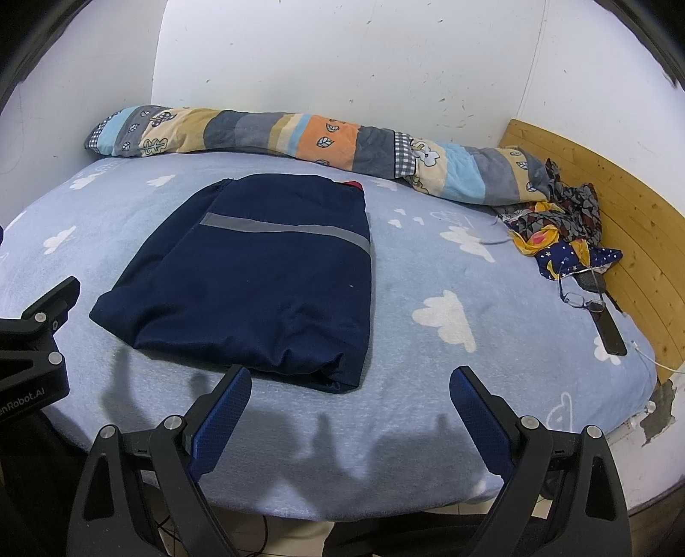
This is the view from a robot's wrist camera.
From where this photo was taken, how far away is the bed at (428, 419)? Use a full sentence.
The distance between the lens and the bed at (428, 419) is 8.6 inches.
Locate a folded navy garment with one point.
(256, 282)
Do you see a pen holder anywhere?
No
